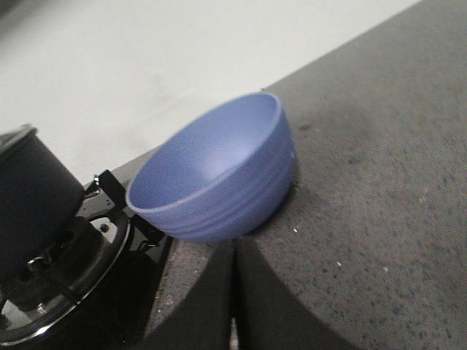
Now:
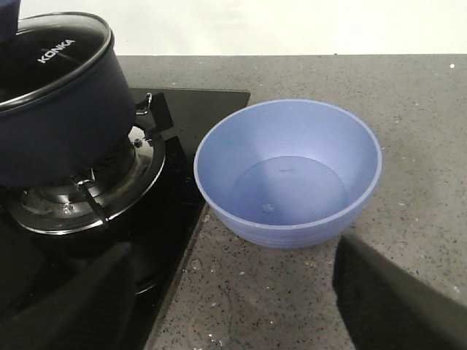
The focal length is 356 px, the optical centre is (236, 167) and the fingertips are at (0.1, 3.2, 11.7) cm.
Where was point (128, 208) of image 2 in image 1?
[99, 281]
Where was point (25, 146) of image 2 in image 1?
out of view
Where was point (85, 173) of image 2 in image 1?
[38, 254]
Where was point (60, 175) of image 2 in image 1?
[9, 264]
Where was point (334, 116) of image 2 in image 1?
[243, 104]
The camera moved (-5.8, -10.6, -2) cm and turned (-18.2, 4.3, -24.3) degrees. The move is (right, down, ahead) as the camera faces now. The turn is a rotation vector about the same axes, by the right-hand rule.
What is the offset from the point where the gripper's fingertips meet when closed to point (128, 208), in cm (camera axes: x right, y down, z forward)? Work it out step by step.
In image 1: (99, 281)
Lens distortion: small
Without the rotation = (99, 281) rotated by (18.2, -4.3, 24.3) degrees = (60, 97)
Parallax in y = 97 - 208 = -111 px
Pixels from centre = 97 - 167 = -70 px
Depth = (focal length · move down - pixels from centre · move ahead) / parallax = (356 · (-10.6) - (-70) · (-2)) / (-111) = (-3773.6 - 140) / (-111) = -3913.6 / (-111) = 35.3 cm
Right of the camera = (x - centre x) · depth / focal length = (128 - 236) · 35.3 / 356 = -10.7 cm
Down from the camera = (y - centre y) · depth / focal length = (208 - 167) · 35.3 / 356 = 4.1 cm
From the fingertips = (right, down, depth) - fingertips = (-10.7, 4.1, 35.3) - (0.1, 3.2, 11.7) = (-10.8, 0.9, 23.6) cm
Between the fingers? no
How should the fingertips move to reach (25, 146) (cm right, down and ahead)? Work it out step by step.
In image 1: out of view, so can't triangulate
Depth by eye ≈ 27.9 cm
Right of the camera ≈ -16.3 cm
Down from the camera ≈ -1.6 cm
From the fingertips = (right, down, depth) - fingertips = (-16.3, -1.6, 27.9) - (0.1, 3.2, 11.7) = (-16.4, -4.8, 16.2) cm
Between the fingers? no
